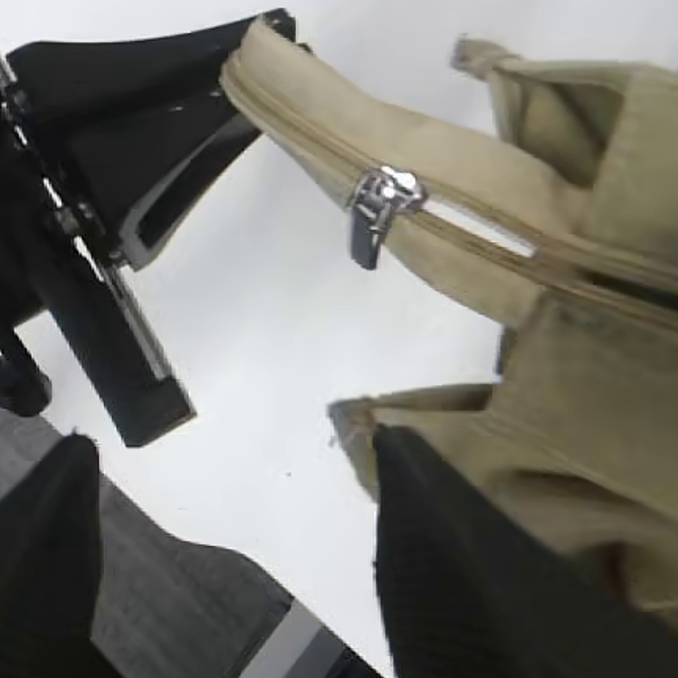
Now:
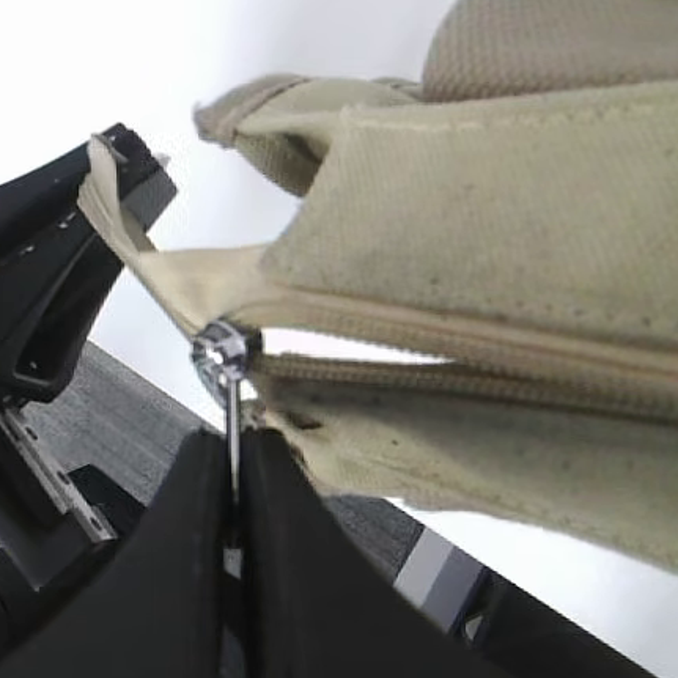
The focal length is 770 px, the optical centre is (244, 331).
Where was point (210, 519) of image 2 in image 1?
on the gripper
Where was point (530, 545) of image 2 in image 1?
hidden
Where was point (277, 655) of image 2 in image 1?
on the gripper
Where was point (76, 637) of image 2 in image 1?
on the gripper
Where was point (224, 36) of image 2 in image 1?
hidden
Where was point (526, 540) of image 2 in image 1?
hidden
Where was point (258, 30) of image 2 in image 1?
hidden
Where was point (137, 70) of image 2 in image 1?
hidden
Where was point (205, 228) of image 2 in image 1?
[171, 277]
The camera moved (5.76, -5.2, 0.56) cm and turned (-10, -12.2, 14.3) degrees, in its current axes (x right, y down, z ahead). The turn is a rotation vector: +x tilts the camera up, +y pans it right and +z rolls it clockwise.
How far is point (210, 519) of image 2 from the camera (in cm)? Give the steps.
In image 1: it moves with the camera, so can't triangulate
Depth ≈ 9.0 cm
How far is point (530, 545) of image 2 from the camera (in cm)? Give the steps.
In image 1: hidden, so can't triangulate
Depth ≈ 36.1 cm
